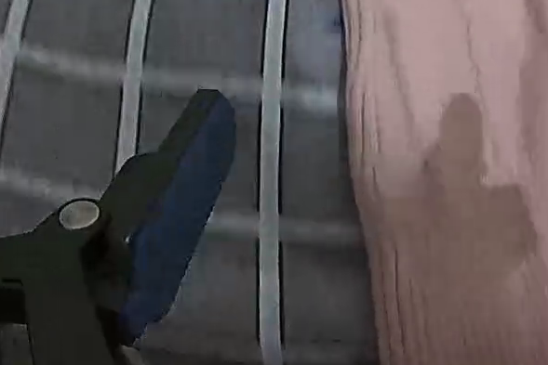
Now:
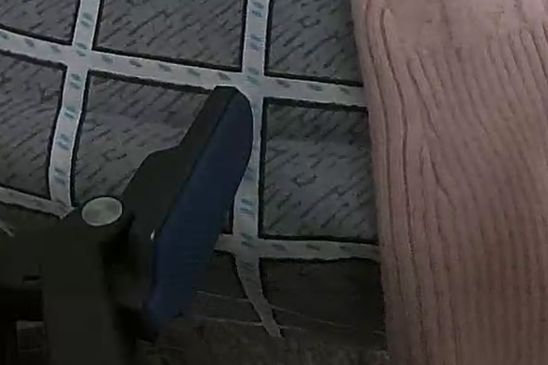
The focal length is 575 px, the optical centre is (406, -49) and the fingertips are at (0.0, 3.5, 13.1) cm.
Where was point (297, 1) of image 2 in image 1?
[302, 161]
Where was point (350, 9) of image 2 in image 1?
[347, 168]
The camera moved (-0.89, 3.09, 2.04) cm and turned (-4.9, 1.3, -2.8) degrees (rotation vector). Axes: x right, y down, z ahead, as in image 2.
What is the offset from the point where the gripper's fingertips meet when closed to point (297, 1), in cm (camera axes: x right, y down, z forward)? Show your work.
Same point in image 1: (302, 161)
Lens distortion: too large to triangulate
Estimated depth ≈ 13.7 cm
Right of the camera = (x - centre x) · depth / focal length = (297 - 406) · 13.7 / 575 = -2.6 cm
Down from the camera = (y - centre y) · depth / focal length = (1 - (-49)) · 13.7 / 575 = 1.2 cm
From the fingertips = (right, down, depth) - fingertips = (-2.6, 1.2, 13.7) - (0.0, 3.5, 13.1) = (-2.6, -2.3, 0.6) cm
Between the fingers? no
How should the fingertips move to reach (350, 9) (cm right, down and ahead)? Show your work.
Same point in image 1: (347, 168)
Lens distortion: too large to triangulate
Estimated depth ≈ 13.9 cm
Right of the camera = (x - centre x) · depth / focal length = (350 - 406) · 13.9 / 575 = -1.4 cm
Down from the camera = (y - centre y) · depth / focal length = (9 - (-49)) · 13.9 / 575 = 1.4 cm
From the fingertips = (right, down, depth) - fingertips = (-1.4, 1.4, 13.9) - (0.0, 3.5, 13.1) = (-1.4, -2.1, 0.8) cm
Between the fingers? maybe
